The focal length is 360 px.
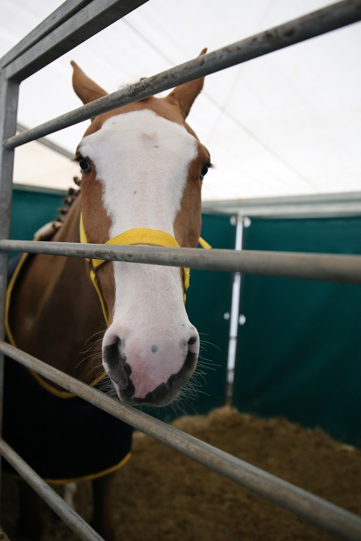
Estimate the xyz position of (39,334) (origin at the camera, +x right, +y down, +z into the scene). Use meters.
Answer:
(-0.59, 0.27, 1.48)

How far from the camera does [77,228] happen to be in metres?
1.39

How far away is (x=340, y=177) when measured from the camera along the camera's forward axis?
123 inches

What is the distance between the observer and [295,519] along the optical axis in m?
2.39

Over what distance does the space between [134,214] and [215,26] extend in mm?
1841

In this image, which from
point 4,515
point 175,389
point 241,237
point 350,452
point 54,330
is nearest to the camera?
point 175,389

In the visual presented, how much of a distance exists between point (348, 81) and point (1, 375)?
2.45 meters

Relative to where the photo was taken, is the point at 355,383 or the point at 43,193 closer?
the point at 43,193

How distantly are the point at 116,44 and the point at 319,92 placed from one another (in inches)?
53.4

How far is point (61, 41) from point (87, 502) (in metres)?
2.63

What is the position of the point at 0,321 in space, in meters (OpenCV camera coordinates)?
(-0.56, 0.16, 1.09)

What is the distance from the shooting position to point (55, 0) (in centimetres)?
207

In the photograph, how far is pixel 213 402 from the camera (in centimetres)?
390

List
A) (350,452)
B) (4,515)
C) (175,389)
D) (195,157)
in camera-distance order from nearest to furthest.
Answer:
(175,389)
(195,157)
(4,515)
(350,452)

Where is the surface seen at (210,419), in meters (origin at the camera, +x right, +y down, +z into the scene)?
(0.31, 1.54, 3.70)

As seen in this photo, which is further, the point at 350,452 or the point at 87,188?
the point at 350,452

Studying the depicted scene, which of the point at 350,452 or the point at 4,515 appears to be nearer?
the point at 4,515

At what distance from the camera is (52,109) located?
2833 mm

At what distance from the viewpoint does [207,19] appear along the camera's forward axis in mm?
2090

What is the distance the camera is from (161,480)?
2688 mm

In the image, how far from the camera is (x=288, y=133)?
2.71 meters

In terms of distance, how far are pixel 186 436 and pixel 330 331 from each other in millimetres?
3282

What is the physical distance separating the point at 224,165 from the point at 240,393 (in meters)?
2.46
